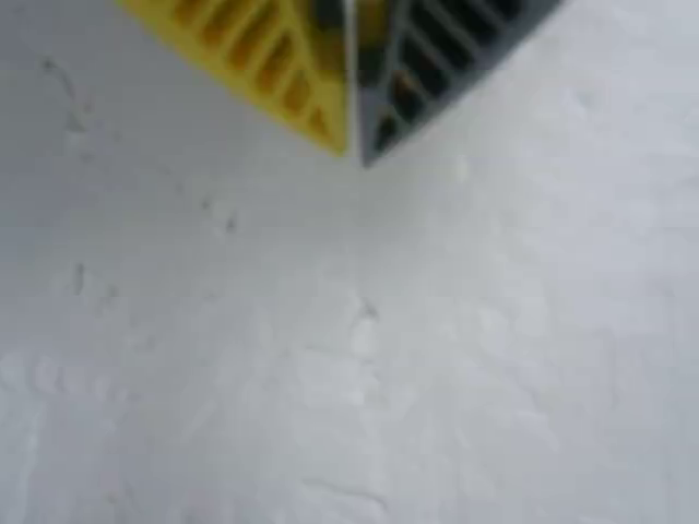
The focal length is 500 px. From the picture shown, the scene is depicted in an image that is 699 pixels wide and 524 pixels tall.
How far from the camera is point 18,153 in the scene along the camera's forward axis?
0.535ft

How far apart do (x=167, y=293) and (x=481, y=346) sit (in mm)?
99

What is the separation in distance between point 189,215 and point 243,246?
2.0cm

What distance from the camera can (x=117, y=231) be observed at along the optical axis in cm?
15.9

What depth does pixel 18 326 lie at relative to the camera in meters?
0.153

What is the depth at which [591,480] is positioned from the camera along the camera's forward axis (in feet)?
0.484

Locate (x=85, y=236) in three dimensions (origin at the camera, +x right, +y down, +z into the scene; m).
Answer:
(-0.080, -0.006, 0.158)

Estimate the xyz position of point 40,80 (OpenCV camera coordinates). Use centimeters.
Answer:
(-10.0, -5.9, 16.8)

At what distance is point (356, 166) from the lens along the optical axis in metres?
0.164

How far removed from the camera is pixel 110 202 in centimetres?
16.0

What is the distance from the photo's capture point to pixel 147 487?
145 mm

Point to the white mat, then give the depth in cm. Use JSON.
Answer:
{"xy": [360, 361], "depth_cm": 15.2}

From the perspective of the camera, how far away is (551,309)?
156mm

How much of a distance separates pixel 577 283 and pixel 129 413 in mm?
143

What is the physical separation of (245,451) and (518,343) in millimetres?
89
